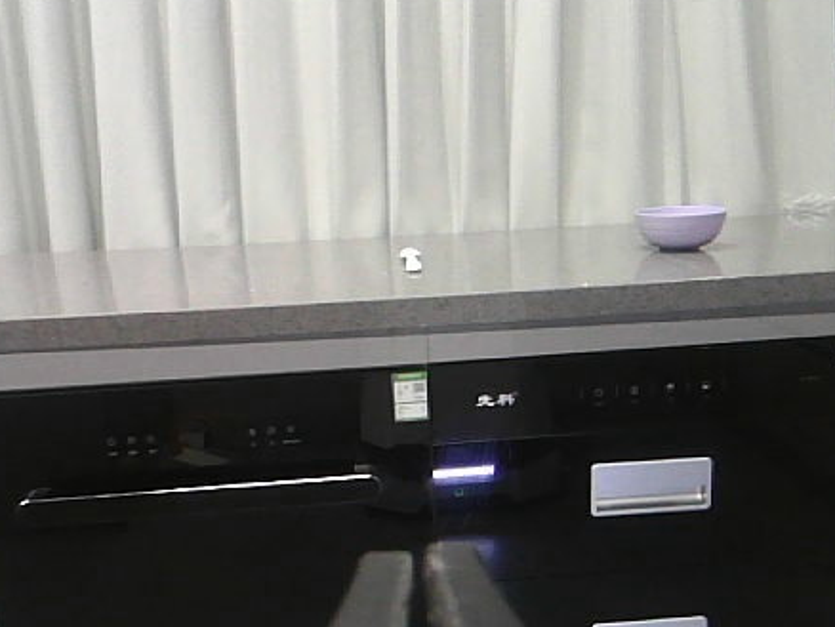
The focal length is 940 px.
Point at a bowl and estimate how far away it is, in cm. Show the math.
Location: (681, 227)
Endpoints: (639, 227), (721, 227)
Size in the image = 721 - 639 = 82 px
True size ≈ 11.5 cm
Depth = focal length * true size / size in the image = 940 * 11.5 / 82 = 131.8 cm
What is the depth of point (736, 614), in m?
1.327
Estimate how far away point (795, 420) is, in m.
1.254
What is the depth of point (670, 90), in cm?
177.5
